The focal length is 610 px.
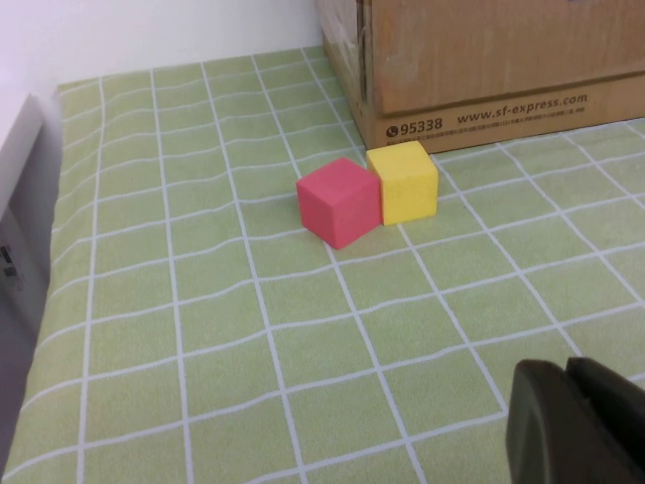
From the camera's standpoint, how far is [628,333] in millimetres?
325

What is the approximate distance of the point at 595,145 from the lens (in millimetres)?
462

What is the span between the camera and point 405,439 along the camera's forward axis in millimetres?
288

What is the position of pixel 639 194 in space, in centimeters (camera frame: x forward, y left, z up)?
(41.4, -21.6, 3.8)

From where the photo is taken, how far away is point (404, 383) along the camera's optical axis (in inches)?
12.26

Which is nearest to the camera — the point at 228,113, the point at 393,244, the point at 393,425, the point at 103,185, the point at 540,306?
the point at 393,425

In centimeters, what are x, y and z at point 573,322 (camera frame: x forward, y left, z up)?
(33.4, -13.9, -3.9)

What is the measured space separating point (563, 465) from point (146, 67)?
2.073 feet

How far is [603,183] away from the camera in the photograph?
16.80 inches

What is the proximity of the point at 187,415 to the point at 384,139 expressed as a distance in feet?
0.807

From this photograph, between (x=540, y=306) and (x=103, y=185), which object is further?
(x=103, y=185)

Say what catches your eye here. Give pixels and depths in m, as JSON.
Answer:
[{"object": "yellow block", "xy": [402, 182], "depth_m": 0.388}, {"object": "pink block", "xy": [339, 201], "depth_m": 0.373}]

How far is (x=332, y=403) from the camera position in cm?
30.6

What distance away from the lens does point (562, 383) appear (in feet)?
0.323

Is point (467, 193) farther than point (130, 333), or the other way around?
point (467, 193)

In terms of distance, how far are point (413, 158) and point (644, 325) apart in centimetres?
16.6

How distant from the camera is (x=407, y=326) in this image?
0.341 m

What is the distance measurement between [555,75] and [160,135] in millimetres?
320
